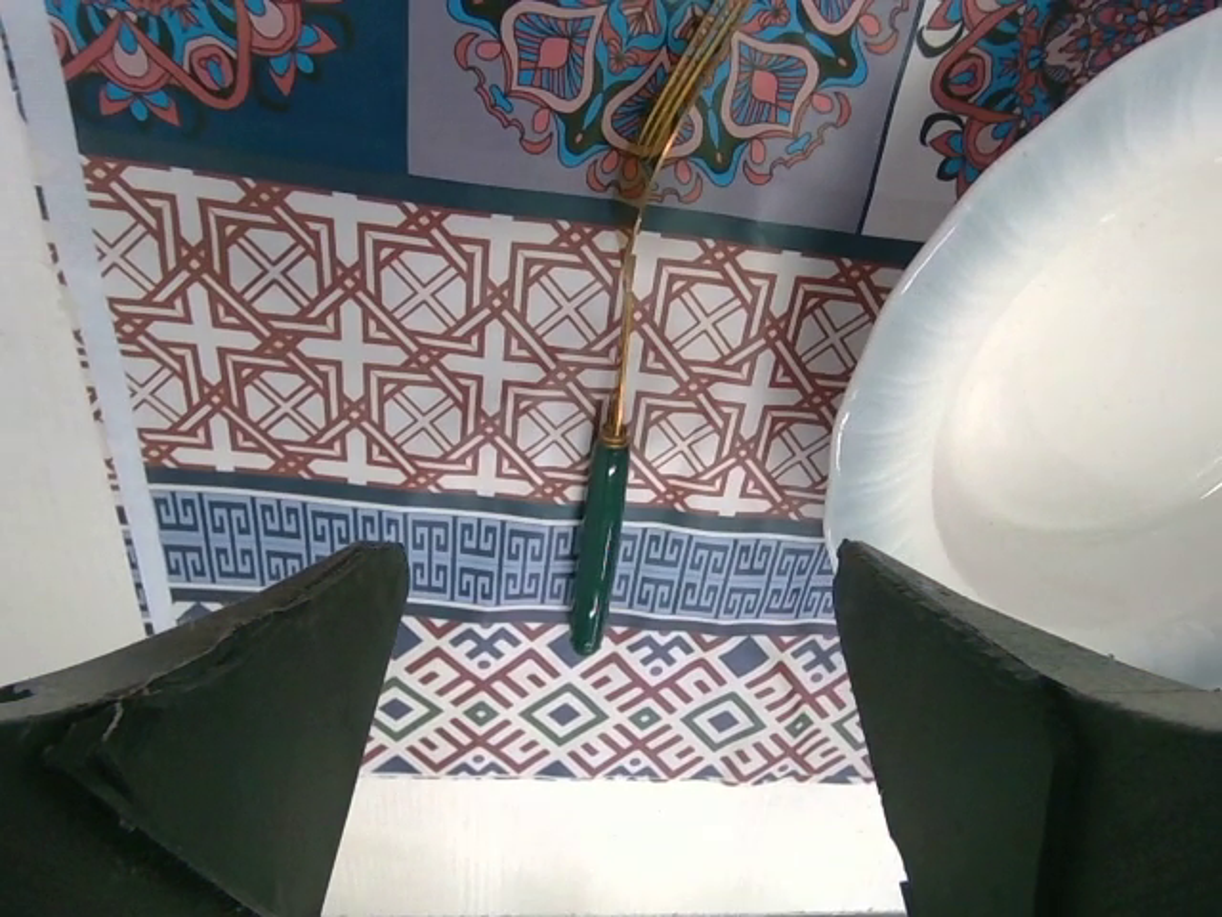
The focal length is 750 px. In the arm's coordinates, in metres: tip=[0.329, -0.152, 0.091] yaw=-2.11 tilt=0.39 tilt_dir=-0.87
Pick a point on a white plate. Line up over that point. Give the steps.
White plate: pixel (1028, 447)
Going straight down, the gripper lands at: (581, 404)
Offset right in the picture ≈ 0.135 m
Offset up in the picture ≈ -0.017 m
Picture right, in the arm's axes = (cos(yaw), sin(yaw)) = (cos(-2.11), sin(-2.11)) = (-0.513, -0.858)
Picture up, in the arm's axes = (-sin(yaw), cos(yaw)) = (0.858, -0.513)
Move = offset right × picture right + offset up × picture up = 0.135 × (-0.513, -0.858) + (-0.017) × (0.858, -0.513) = (-0.084, -0.107) m
New position = tip + move = (0.329, -0.152) + (-0.084, -0.107) = (0.245, -0.259) m
Length of the move = √((-0.084)² + (-0.107)²) = 0.136 m
Lined up already (within 0.02 m)? 0.136 ≥ 0.02, so no
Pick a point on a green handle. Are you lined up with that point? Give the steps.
Green handle: pixel (608, 467)
Going straight down, the gripper lands at: (581, 404)
Offset right in the picture ≈ 0.007 m
Offset up in the picture ≈ -0.017 m
Picture right, in the arm's axes = (cos(yaw), sin(yaw)) = (cos(-2.11), sin(-2.11)) = (-0.513, -0.858)
Picture up, in the arm's axes = (-sin(yaw), cos(yaw)) = (0.858, -0.513)
Move = offset right × picture right + offset up × picture up = 0.007 × (-0.513, -0.858) + (-0.017) × (0.858, -0.513) = (-0.018, 0.003) m
New position = tip + move = (0.329, -0.152) + (-0.018, 0.003) = (0.311, -0.149) m
Length of the move = √((-0.018)² + 0.003²) = 0.018 m
Lined up (within 0.02 m)? 0.018 < 0.02, so yes
